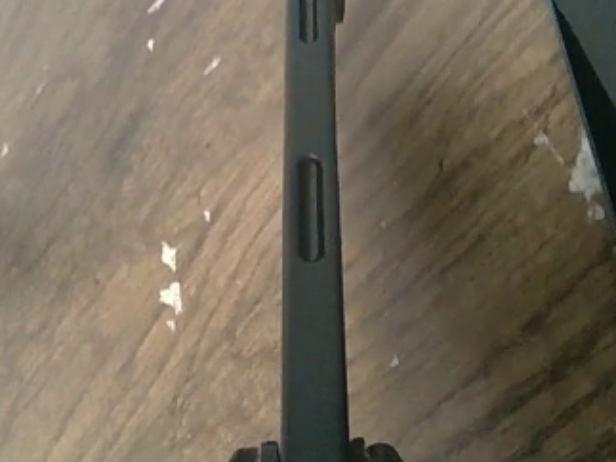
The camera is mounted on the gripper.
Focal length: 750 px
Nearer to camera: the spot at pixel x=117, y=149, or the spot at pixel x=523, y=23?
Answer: the spot at pixel x=523, y=23
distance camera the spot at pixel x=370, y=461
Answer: 8.6 cm
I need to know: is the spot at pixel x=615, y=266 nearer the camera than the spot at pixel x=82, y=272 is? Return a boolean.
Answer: true
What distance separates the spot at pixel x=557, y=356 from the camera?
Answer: 14.8 cm
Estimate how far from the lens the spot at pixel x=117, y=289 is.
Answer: 30.3 cm
